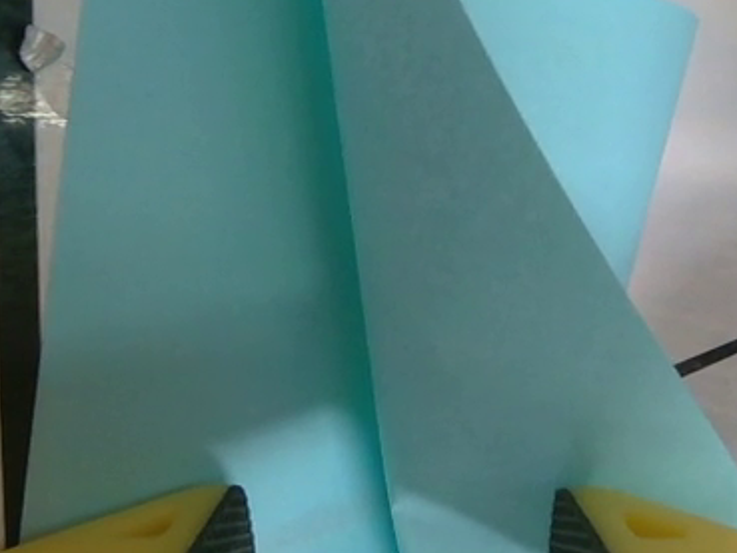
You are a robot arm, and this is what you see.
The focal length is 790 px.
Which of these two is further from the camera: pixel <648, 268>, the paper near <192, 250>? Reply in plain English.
Pixel <648, 268> lies farther out.
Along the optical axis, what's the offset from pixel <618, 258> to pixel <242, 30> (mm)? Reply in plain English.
Something like -58 mm.
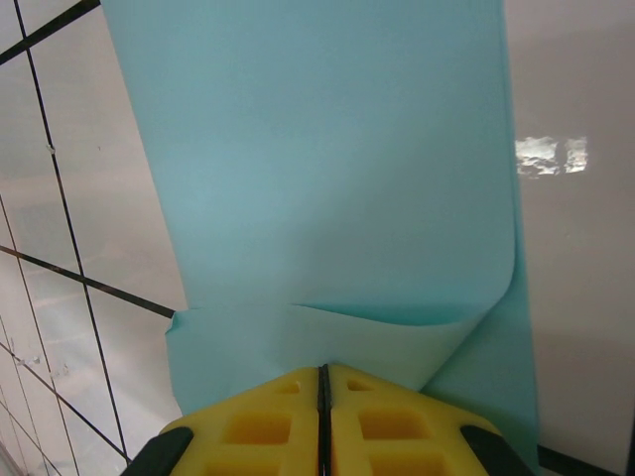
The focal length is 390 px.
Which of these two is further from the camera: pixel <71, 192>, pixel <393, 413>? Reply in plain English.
Pixel <71, 192> lies farther out.
